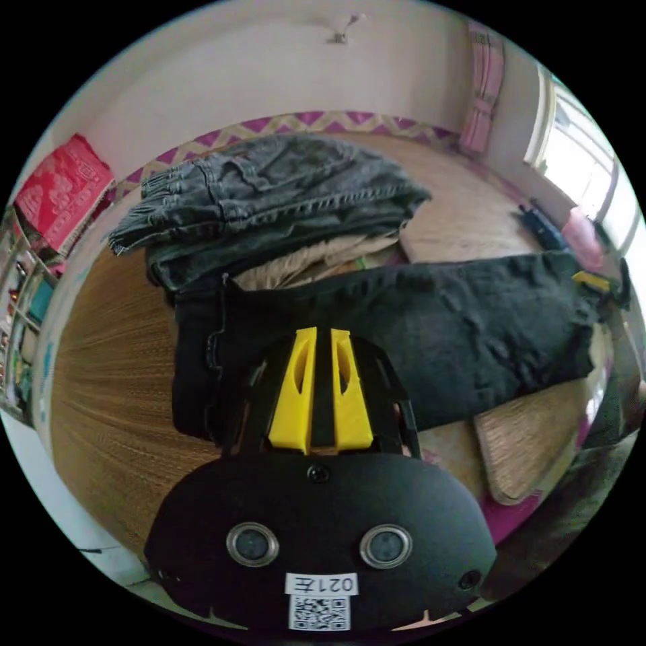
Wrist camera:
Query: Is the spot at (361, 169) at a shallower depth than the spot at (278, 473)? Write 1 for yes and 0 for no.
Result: 0
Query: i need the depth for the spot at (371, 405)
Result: 74 mm
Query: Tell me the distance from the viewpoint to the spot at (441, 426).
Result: 179 mm
